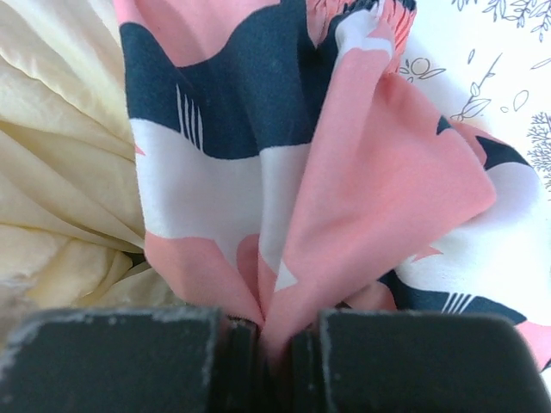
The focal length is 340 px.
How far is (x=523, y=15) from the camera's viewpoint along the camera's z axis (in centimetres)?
13.6

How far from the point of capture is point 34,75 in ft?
0.481

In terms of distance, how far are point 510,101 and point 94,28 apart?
183 mm

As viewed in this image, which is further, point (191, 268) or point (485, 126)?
point (485, 126)

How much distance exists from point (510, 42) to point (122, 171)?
18.1cm

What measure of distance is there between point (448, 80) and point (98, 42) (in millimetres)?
155

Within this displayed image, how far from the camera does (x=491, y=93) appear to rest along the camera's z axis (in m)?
0.146

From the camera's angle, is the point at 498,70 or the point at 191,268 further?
the point at 498,70

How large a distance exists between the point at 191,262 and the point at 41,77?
0.124m

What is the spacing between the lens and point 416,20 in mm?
148

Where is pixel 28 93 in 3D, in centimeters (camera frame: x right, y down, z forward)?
(-11.0, -5.2, 14.7)

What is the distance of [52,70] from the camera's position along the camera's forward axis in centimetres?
14.8

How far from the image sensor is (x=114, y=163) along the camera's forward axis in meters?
0.161

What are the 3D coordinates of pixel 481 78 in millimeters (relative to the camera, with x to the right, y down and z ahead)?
(89, -57, 146)

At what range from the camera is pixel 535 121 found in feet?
0.470

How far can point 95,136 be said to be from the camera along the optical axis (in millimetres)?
156
